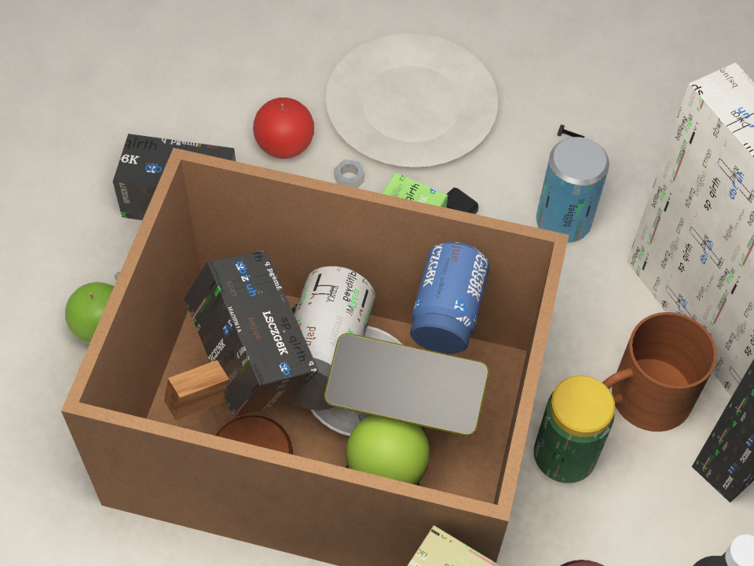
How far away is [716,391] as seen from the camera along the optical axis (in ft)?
4.55

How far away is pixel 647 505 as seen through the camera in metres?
1.32

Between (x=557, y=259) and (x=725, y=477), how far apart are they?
11.77 inches

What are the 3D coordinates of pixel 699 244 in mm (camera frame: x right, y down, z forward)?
(332, -40, 1312)

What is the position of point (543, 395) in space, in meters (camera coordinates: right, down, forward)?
(0.180, 0.121, 1.382)

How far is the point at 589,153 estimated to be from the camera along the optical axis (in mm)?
1402

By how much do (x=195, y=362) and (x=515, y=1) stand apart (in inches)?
26.20

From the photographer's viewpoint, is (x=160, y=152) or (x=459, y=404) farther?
(x=160, y=152)

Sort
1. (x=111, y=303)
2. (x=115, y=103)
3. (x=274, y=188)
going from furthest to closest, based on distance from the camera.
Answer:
(x=115, y=103), (x=274, y=188), (x=111, y=303)

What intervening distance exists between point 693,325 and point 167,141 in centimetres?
62.0

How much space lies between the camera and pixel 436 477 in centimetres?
132.5

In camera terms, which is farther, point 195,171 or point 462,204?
point 462,204

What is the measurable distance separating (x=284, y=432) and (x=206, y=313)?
0.571ft

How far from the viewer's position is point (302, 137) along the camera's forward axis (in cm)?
150.0

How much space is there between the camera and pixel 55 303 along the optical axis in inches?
56.22

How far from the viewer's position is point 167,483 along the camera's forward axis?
1.20m

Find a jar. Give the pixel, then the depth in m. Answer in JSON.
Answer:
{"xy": [449, 297], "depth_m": 1.193}

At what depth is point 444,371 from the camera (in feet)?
3.99
